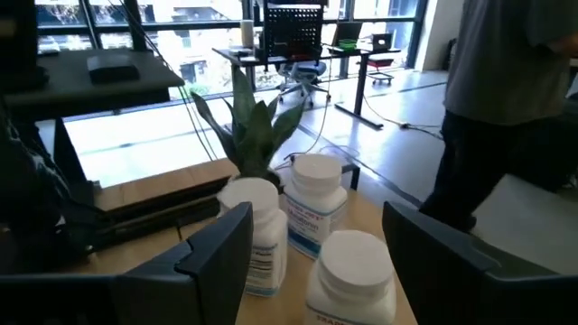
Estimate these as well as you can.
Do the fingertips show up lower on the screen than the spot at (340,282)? No.
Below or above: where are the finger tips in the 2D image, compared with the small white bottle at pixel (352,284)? The finger tips appear above the small white bottle at pixel (352,284) in the 2D image.
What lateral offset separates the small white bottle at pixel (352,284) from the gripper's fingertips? About 0.7 inches to the right, I think.
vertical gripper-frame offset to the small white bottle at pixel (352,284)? Target offset 2.1 inches down.
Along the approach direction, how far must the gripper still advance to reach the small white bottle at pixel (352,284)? It's 0.8 inches.
